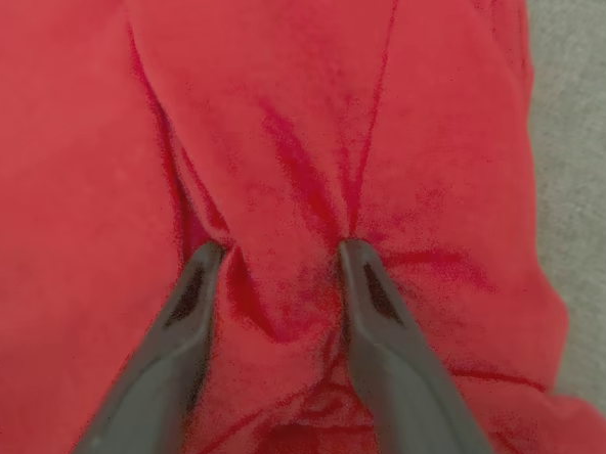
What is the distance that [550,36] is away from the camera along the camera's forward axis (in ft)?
0.374

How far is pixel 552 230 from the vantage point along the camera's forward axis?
10.2 cm

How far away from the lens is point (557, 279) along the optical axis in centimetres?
10.0

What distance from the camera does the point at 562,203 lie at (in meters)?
0.104

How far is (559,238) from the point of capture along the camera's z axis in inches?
4.02

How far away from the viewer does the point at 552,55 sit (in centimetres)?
11.3
